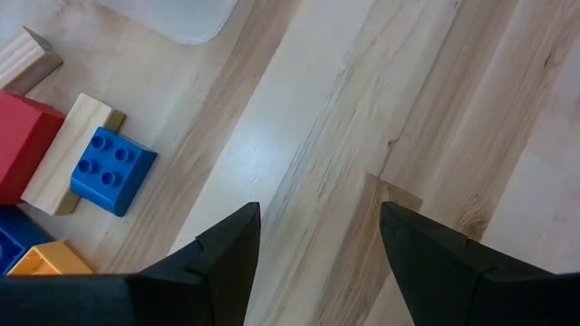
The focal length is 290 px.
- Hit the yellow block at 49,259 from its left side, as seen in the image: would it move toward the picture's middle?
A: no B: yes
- B
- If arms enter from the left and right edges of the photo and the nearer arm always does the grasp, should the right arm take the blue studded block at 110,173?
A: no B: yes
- A
